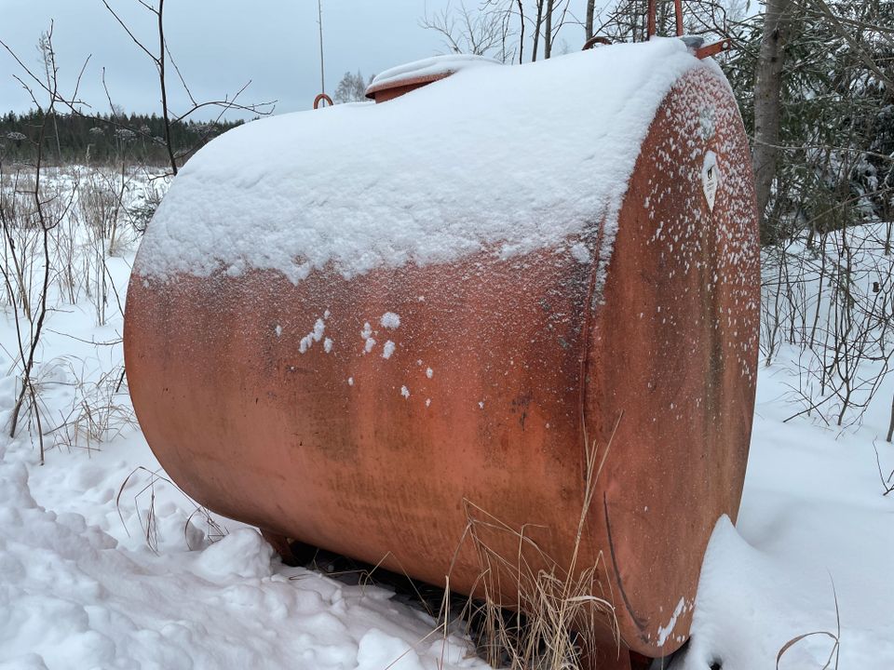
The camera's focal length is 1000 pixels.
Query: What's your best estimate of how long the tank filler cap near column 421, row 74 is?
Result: About 0.45 meters
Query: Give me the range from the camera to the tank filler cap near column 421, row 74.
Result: About 3.35 meters
